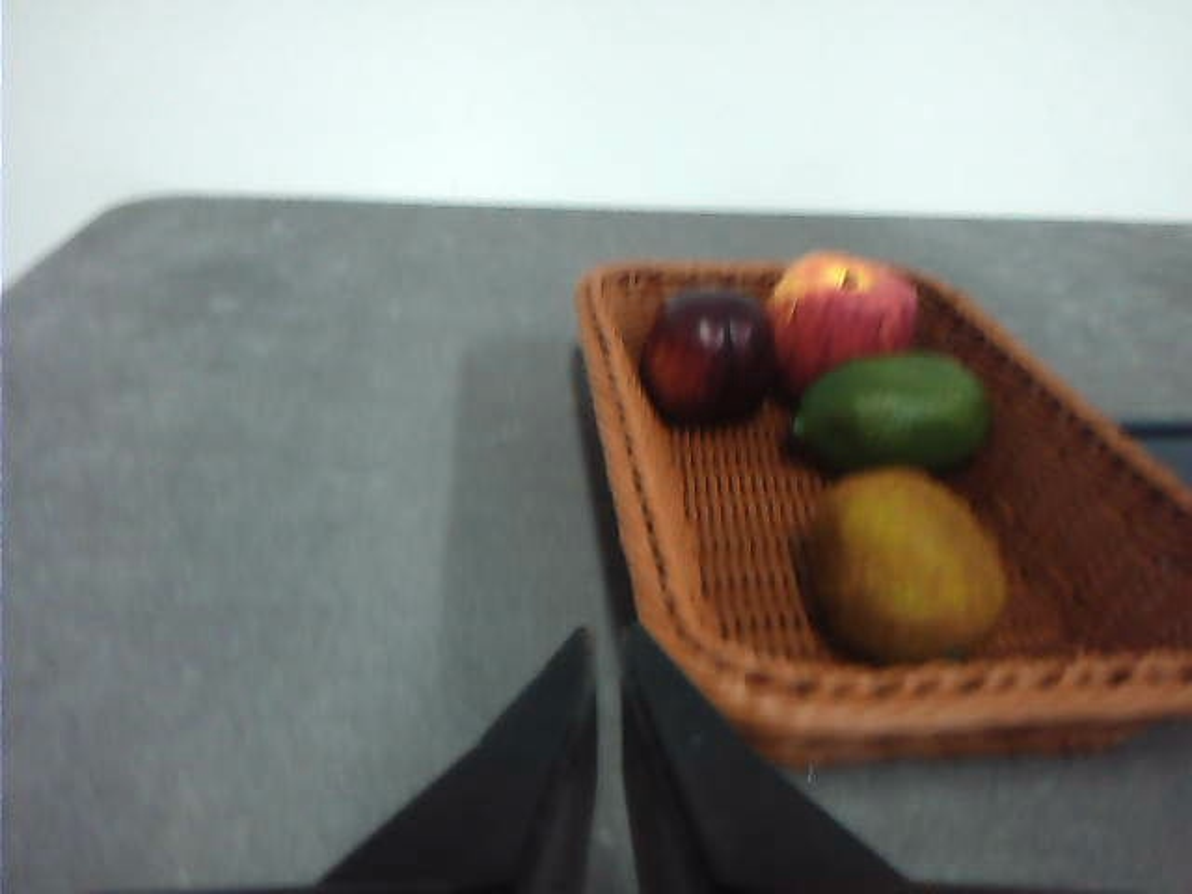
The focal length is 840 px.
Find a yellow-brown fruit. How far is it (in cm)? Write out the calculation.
Pixel: (906, 567)
Edges: (809, 570), (1001, 560)
Size in the image = sqrt((1001 - 809)^2 + (570 - 560)^2) = 192 px
Real size ≈ 6.0 cm
Depth = focal length * real size / size in the image = 840 * 6.0 / 192 = 26.2 cm
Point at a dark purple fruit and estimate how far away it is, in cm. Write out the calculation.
Pixel: (708, 352)
Edges: (639, 364), (774, 349)
Size in the image = sqrt((774 - 639)^2 + (364 - 349)^2) = 136 px
Real size ≈ 6.2 cm
Depth = focal length * real size / size in the image = 840 * 6.2 / 136 = 38.3 cm
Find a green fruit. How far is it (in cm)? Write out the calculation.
Pixel: (894, 408)
Edges: (795, 414), (989, 410)
Size in the image = sqrt((989 - 795)^2 + (414 - 410)^2) = 194 px
Real size ≈ 7.8 cm
Depth = focal length * real size / size in the image = 840 * 7.8 / 194 = 33.8 cm
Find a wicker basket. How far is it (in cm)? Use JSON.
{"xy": [645, 488], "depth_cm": 27.0}
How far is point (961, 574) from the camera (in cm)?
25.7
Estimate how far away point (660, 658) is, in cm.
11.0
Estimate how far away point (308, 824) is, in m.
0.232
